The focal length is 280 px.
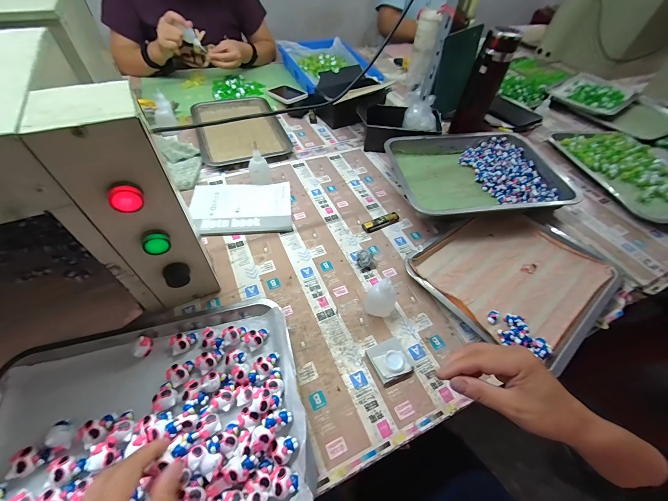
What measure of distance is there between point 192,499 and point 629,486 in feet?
1.360

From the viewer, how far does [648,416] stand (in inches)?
36.46

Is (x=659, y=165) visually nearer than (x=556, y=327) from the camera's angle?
No

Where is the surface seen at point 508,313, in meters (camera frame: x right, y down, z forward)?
(0.272, 0.097, 0.442)

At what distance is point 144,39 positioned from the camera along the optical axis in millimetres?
852

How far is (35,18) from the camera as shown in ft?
1.330

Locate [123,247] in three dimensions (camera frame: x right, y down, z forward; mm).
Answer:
(-237, -4, 320)

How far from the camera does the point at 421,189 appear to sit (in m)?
0.595

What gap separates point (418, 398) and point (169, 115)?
0.795m

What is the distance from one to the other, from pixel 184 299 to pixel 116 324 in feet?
0.287

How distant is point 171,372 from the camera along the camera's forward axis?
35.2 cm

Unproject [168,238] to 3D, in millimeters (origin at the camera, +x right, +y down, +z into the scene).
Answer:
(-195, -14, 334)

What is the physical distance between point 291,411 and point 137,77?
1.076m

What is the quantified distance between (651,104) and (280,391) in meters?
1.043

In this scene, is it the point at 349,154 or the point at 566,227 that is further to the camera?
the point at 349,154

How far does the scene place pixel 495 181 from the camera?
23.05 inches

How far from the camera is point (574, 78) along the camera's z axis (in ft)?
2.650

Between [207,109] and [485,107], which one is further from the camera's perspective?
[207,109]

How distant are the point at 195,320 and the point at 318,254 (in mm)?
222

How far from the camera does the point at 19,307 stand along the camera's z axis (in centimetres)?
39.8

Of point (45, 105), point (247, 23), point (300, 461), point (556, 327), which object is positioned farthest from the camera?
point (247, 23)

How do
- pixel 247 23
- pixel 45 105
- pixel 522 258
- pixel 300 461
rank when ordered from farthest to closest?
pixel 247 23 → pixel 522 258 → pixel 300 461 → pixel 45 105

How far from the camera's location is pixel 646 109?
2.325ft
